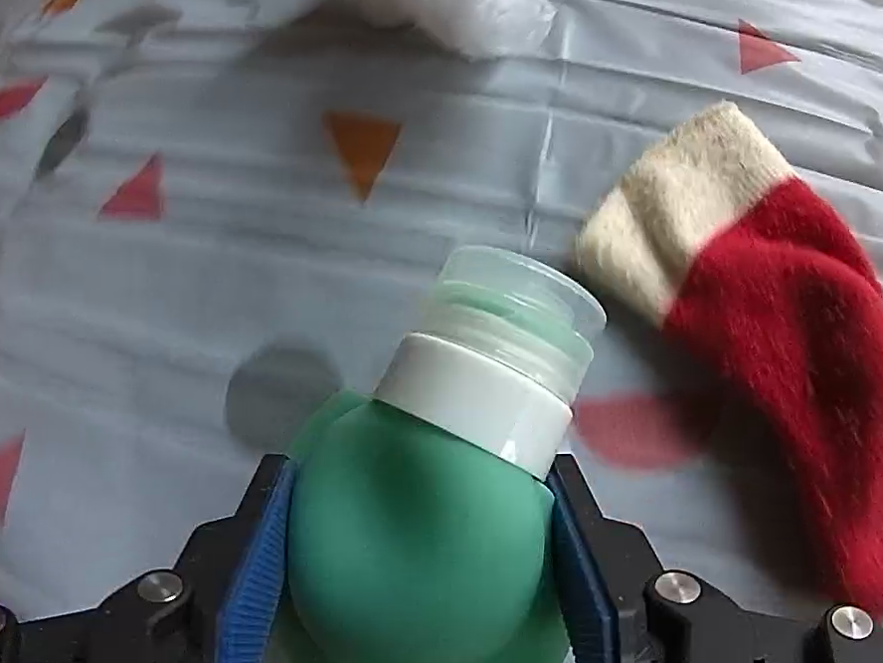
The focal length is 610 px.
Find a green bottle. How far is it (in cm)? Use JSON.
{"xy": [422, 616], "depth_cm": 8.8}
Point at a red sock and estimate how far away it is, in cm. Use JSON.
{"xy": [709, 235], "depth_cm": 13.9}
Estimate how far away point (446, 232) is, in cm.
16.1
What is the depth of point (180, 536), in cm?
13.7
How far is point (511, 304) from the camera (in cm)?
10.7
